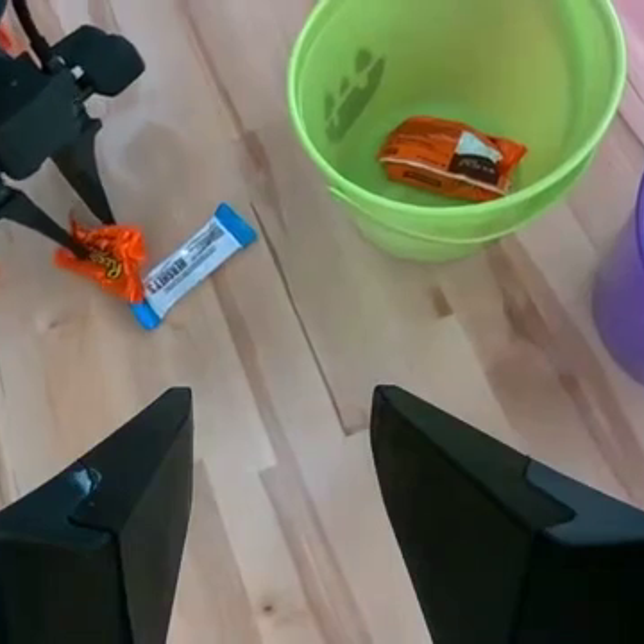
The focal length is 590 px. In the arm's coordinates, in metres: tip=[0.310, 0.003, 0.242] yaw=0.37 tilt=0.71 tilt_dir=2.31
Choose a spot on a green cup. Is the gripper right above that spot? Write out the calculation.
Green cup: at (508, 65)
Spot straight below the gripper: (385, 470)
Error right in the picture ~ 0.085 m
Error up in the picture ~ 0.216 m
Picture right, in the arm's axes = (cos(yaw), sin(yaw)) = (cos(0.37), sin(0.37)) = (0.932, 0.362)
Picture up, in the arm's axes = (-sin(yaw), cos(yaw)) = (-0.362, 0.932)
Move = error right * picture right + error up * picture up = 0.085 * (0.932, 0.362) + 0.216 * (-0.362, 0.932) = (0.001, 0.232) m
Target = tip + move = (0.310, 0.003) + (0.001, 0.232) = (0.311, 0.235) m
Distance to move = sqrt(0.001**2 + 0.232**2) = 0.232 m
Lined up (within 0.02 m)? 0.232 >= 0.02, so no
